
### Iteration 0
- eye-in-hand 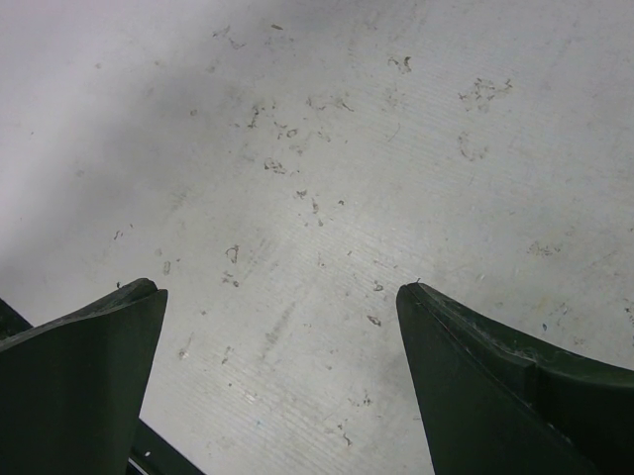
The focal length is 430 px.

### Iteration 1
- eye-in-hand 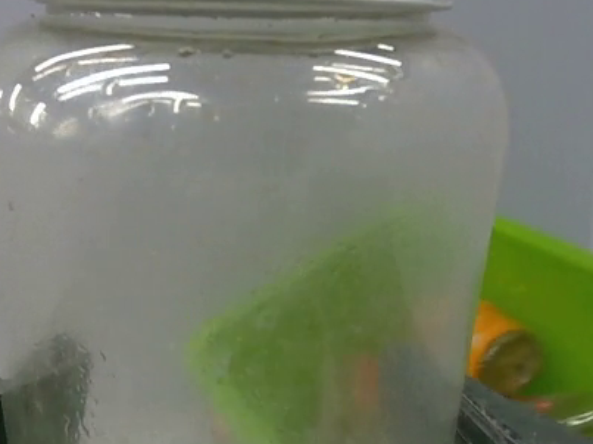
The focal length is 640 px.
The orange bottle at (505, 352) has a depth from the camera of 21.3 in.
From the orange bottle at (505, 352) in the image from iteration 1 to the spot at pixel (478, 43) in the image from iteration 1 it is 12.3 in.
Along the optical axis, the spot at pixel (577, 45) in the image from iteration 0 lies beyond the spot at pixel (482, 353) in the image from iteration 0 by 9.5 in.
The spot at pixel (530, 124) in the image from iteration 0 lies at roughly 12.6 in from the camera.
